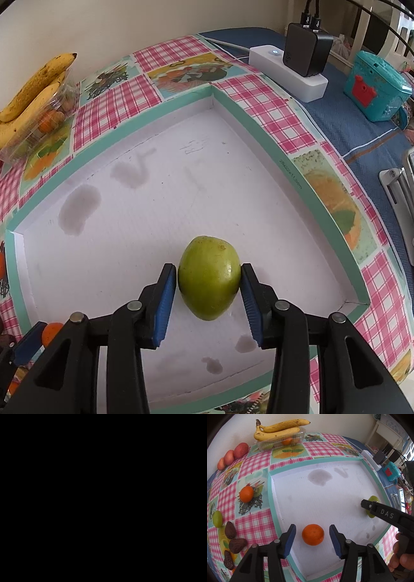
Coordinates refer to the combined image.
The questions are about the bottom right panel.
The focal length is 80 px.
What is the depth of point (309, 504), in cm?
15.8
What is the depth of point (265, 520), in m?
0.141
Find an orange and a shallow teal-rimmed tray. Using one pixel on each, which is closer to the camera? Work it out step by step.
Orange: pixel (313, 534), depth ≈ 11.3 cm
Shallow teal-rimmed tray: pixel (323, 494), depth ≈ 16.9 cm
Depths: 11.3 < 16.9
Answer: orange
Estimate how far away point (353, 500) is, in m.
0.172
